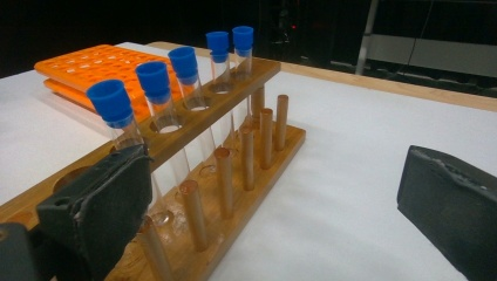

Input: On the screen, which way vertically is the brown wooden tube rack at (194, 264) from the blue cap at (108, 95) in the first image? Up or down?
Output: down
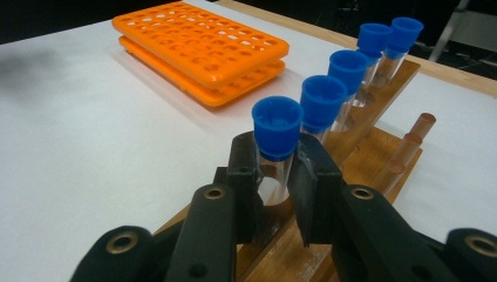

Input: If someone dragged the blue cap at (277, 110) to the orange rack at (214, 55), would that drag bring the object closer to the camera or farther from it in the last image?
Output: farther
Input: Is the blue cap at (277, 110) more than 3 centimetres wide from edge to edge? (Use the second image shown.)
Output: No
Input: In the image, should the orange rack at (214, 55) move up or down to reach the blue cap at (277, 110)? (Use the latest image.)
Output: down
